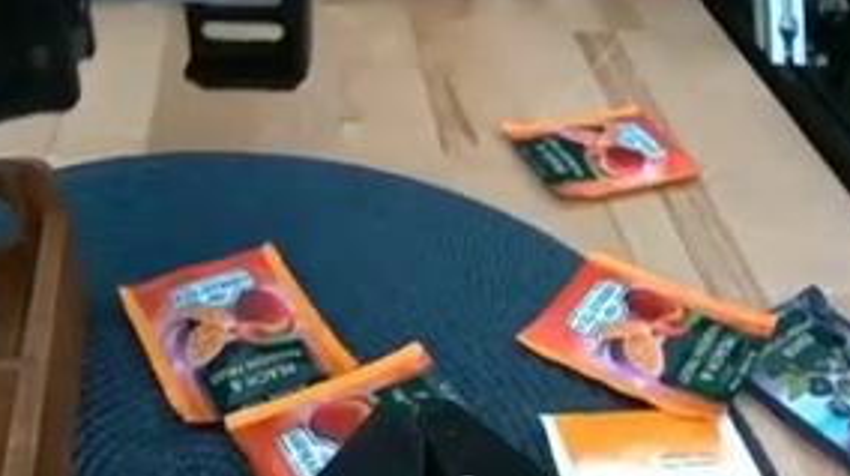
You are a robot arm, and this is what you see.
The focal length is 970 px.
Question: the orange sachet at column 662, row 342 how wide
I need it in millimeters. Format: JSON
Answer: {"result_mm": 74}

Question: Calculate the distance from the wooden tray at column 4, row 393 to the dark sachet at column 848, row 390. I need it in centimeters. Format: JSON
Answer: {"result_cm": 28.7}

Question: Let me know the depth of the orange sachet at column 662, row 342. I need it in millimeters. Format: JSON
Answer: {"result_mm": 356}

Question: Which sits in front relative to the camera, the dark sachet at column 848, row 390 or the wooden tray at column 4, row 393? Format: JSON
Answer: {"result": "wooden tray"}

